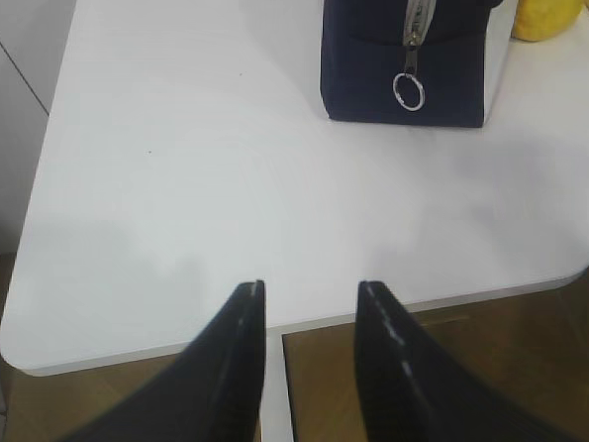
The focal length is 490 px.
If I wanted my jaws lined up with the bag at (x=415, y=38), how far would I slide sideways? Right 7.7 centimeters
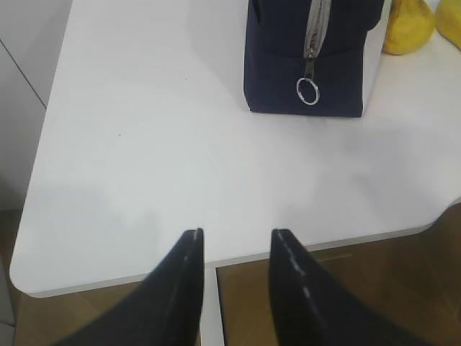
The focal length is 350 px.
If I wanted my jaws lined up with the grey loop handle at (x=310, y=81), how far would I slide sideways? Right 8.1 centimeters
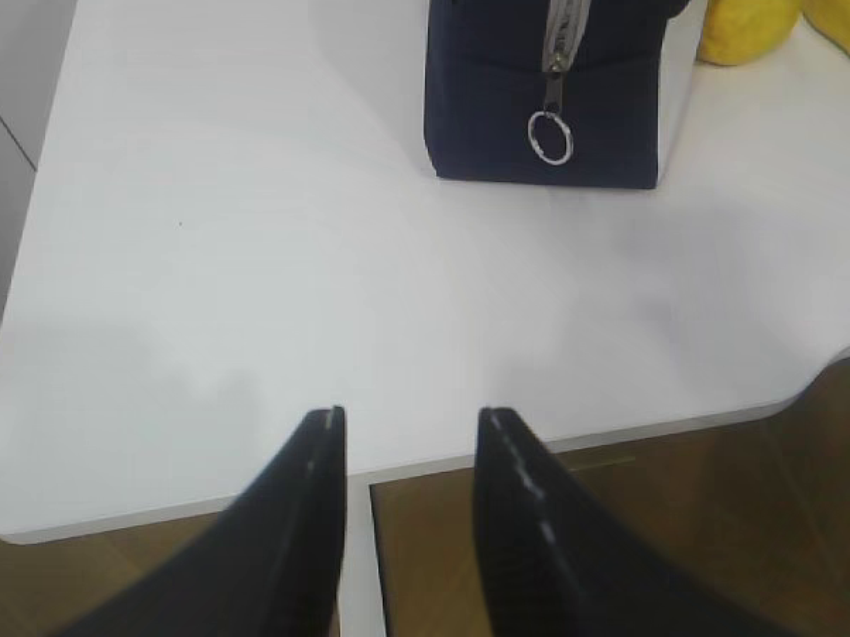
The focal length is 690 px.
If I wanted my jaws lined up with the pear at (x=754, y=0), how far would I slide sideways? Right 21.8 centimeters
